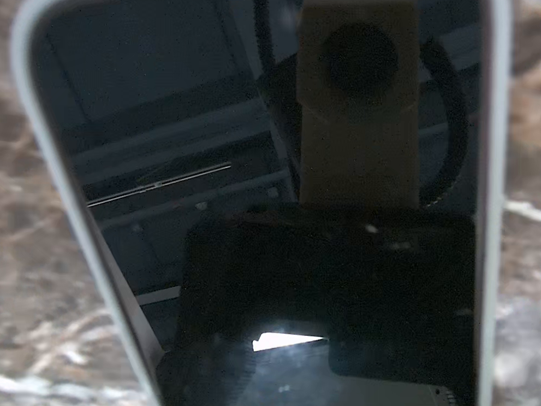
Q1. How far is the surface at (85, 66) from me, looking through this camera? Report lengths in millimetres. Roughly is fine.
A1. 76 mm

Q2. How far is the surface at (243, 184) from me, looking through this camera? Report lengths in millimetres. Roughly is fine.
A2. 75 mm

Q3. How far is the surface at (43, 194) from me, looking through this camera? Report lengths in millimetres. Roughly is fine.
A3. 85 mm

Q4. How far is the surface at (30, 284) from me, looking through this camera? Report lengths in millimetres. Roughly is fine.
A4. 94 mm

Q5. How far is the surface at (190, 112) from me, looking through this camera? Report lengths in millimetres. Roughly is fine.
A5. 74 mm

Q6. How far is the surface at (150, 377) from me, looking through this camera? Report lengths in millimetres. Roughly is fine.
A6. 90 mm

